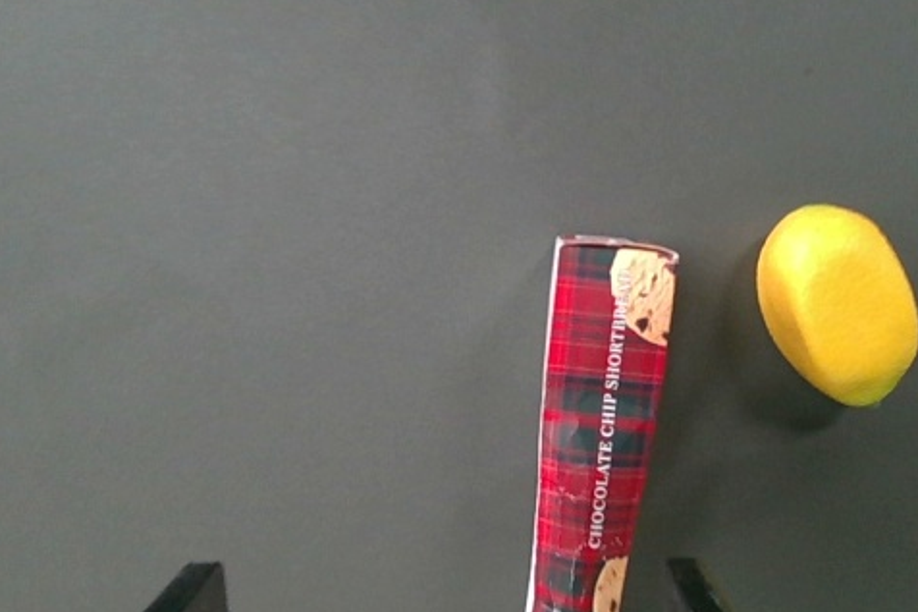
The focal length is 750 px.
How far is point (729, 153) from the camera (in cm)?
31.8
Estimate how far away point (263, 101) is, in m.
0.322
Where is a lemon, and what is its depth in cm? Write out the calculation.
Pixel: (837, 302)
Edges: (787, 217), (890, 389)
Span in the image = √((890 − 787)² + (389 − 217)²) = 200 px
Actual span ≈ 7.7 cm
Distance = focal length × actual span ÷ span in the image = 750 × 7.7 ÷ 200 = 28.9 cm
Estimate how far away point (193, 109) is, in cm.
32.3
